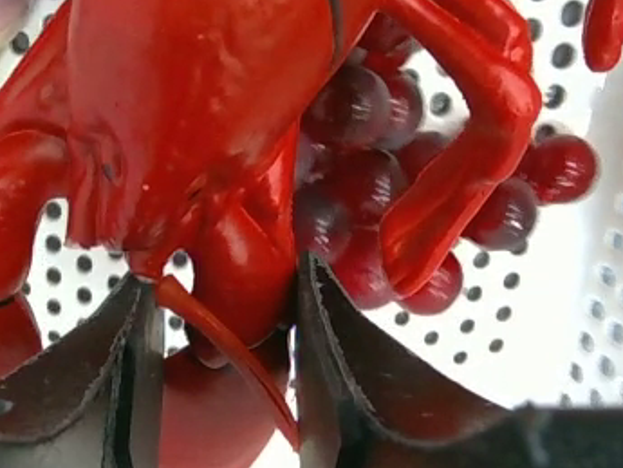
<question>Can you tell me whether point (x=466, y=161) or point (x=613, y=74) is closer to the camera?
Options: point (x=613, y=74) | point (x=466, y=161)</question>
<answer>point (x=466, y=161)</answer>
<question>What's the camera's distance to point (x=29, y=291)?
Options: 65 mm | 232 mm | 123 mm | 437 mm</question>
<answer>232 mm</answer>
<question>i need the depth for point (x=105, y=152)
Options: 329 mm | 188 mm | 108 mm</question>
<answer>108 mm</answer>
<question>What's the z-distance of point (x=318, y=201) from the camera?
Options: 170 mm | 305 mm | 94 mm</question>
<answer>170 mm</answer>
<question>camera distance: point (x=29, y=114) less than point (x=69, y=374)?
Options: Yes | No</question>
<answer>No</answer>
<question>Judging from the image, how far is point (x=69, y=374) from point (x=29, y=291)?
Options: 355 mm | 162 mm</question>
<answer>162 mm</answer>
